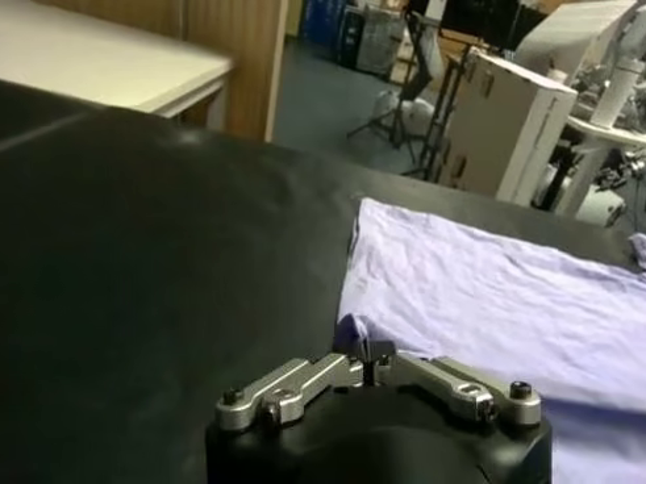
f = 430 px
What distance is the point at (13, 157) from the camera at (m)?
0.407 metres.
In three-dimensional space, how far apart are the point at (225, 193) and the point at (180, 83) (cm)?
41.1 centimetres.
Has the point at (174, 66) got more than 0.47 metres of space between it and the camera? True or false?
True.
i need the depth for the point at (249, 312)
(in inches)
11.7 inches.
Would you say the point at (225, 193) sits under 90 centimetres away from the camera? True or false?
True.
